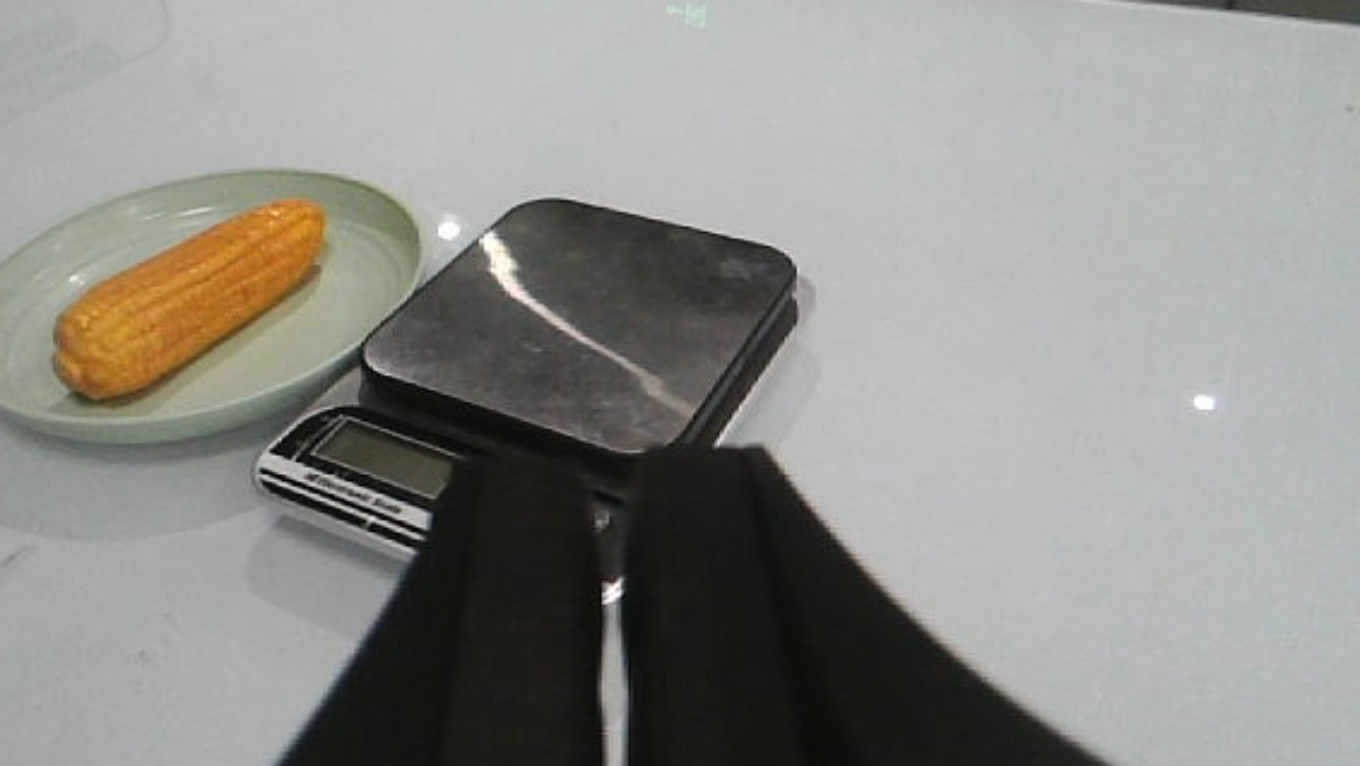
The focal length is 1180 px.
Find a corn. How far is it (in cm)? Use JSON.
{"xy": [143, 321], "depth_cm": 47.6}
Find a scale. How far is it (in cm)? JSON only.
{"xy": [598, 338], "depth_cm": 44.9}
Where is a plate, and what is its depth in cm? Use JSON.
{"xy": [270, 364], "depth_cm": 49.8}
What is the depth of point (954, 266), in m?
0.550
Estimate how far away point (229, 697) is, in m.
0.367
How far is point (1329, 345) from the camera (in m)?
0.487
